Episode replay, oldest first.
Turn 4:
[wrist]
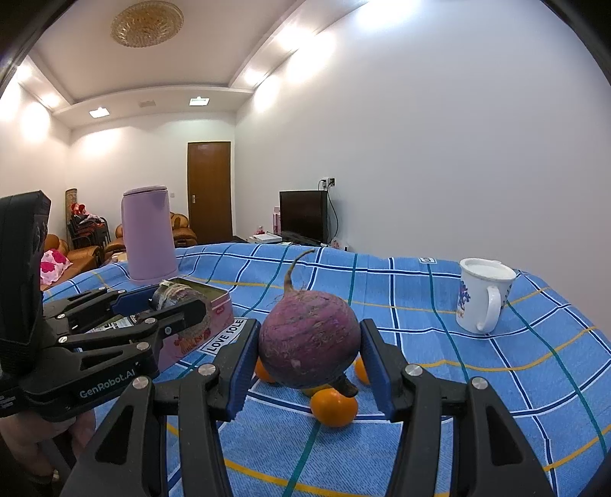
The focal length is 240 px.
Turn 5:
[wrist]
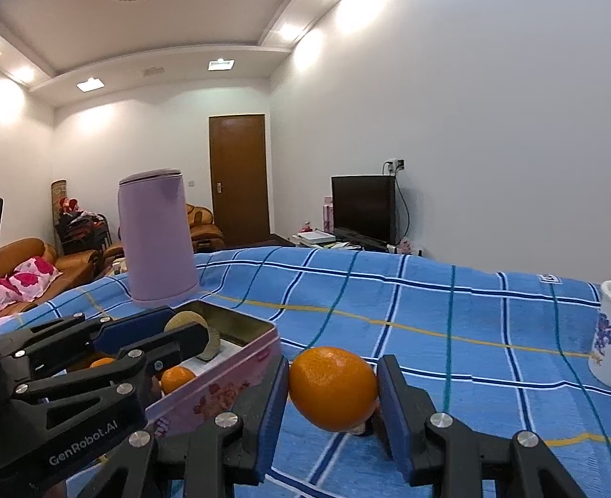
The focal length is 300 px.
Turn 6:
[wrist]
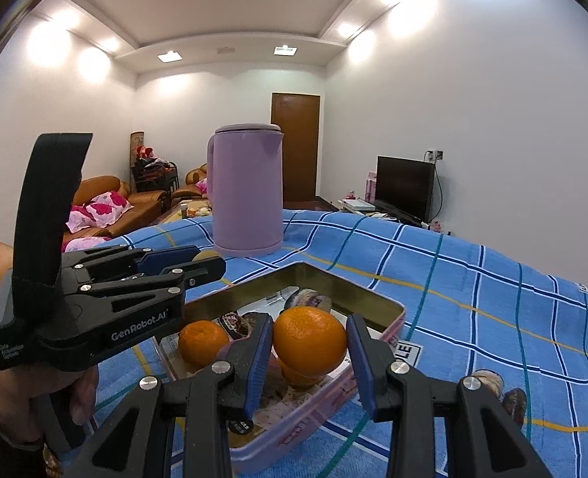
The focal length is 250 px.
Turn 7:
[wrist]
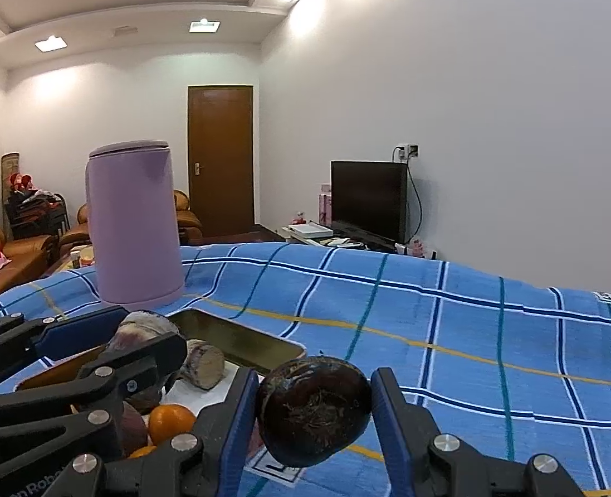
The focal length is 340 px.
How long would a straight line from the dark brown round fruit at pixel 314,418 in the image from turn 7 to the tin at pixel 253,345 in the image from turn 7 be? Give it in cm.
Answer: It's about 19.1 centimeters.
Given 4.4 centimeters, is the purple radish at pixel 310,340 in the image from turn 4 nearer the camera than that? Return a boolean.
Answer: False
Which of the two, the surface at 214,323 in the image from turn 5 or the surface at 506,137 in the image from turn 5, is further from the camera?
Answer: The surface at 506,137 in the image from turn 5 is further.
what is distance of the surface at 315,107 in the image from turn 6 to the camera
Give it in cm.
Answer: 404.0 centimeters from the camera.
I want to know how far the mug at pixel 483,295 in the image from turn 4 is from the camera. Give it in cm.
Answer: I'd estimate 25.6 centimeters.
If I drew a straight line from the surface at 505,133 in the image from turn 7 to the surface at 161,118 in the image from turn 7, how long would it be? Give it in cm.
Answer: Just about 392.8 centimeters.
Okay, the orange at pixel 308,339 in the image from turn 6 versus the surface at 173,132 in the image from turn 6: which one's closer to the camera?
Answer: The closer one is the orange at pixel 308,339 in the image from turn 6.
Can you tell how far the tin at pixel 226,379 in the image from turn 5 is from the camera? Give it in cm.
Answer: I'd say 22.1 centimeters.
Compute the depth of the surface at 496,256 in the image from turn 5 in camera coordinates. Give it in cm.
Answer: Approximately 122.2 centimeters.
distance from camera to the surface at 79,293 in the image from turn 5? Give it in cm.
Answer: The depth is 45.2 centimeters.
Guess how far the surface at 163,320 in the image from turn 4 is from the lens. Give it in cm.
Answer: Estimated at 12.4 centimeters.
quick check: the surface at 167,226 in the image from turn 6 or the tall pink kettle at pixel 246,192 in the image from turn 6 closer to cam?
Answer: It's the tall pink kettle at pixel 246,192 in the image from turn 6.
